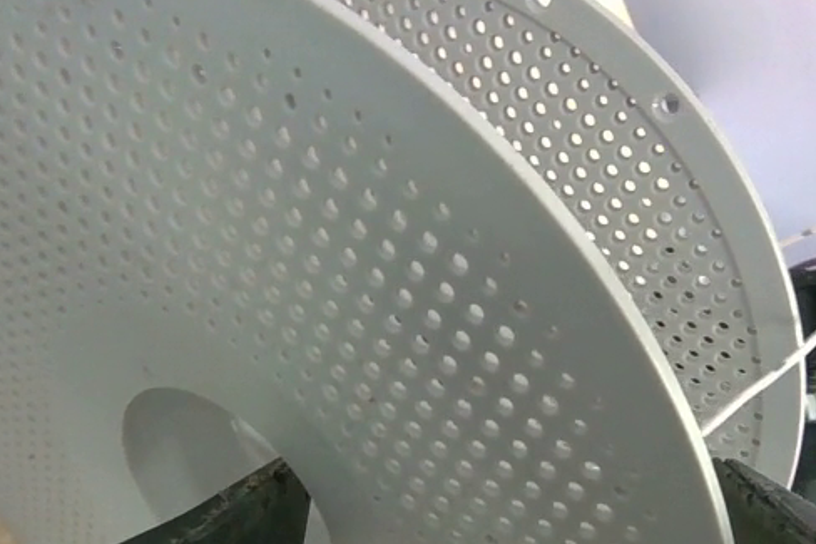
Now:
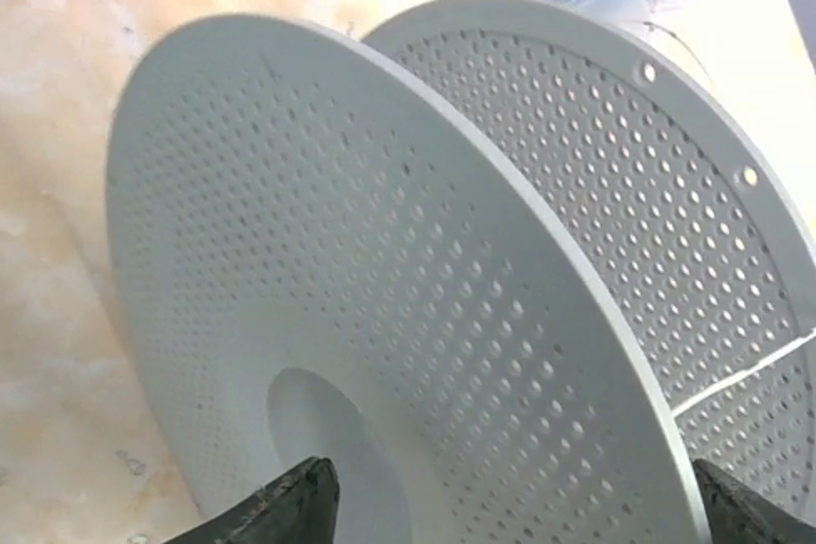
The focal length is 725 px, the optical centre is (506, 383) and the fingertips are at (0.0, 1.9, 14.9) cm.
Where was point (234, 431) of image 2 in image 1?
[84, 479]
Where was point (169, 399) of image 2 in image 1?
out of view
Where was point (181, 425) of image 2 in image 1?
[12, 488]
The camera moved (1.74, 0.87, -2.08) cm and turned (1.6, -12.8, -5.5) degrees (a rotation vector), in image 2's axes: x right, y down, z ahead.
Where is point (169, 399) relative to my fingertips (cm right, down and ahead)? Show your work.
Match in image 1: out of view, so can't triangulate
Estimated depth ≈ 22.5 cm
Right of the camera = (x - centre x) · depth / focal length = (169 - 506) · 22.5 / 725 = -10.5 cm
Down from the camera = (y - centre y) · depth / focal length = (399 - 383) · 22.5 / 725 = 0.5 cm
Offset = (right, down, depth) - fingertips = (-10.5, 0.5, 22.5) - (0.0, 1.9, 14.9) = (-10.5, -1.4, 7.6) cm
Would the fingertips close on that exact spot? no
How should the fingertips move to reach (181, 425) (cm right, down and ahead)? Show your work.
Match in image 1: (12, 488)
Lens distortion: small
With the camera's turn undone = (12, 488) rotated by (-1.6, 12.8, 5.5) degrees = (212, 460)
Disparity in y = 460 - 425 = 35 px
Pixels from centre = 460 - 383 = 77 px
Depth = (focal length · move down - pixels from centre · move ahead) / disparity = (725 · 0.87 - 77 · (-2.08)) / 35 = (630.75 - (-160.16)) / 35 = 790.91 / 35 = 22.6 cm
Right of the camera = (x - centre x) · depth / focal length = (181 - 506) · 22.6 / 725 = -10.1 cm
Down from the camera = (y - centre y) · depth / focal length = (425 - 383) · 22.6 / 725 = 1.3 cm
Offset = (right, down, depth) - fingertips = (-10.1, 1.3, 22.6) - (0.0, 1.9, 14.9) = (-10.1, -0.6, 7.7) cm
Would the fingertips close on that exact spot? no
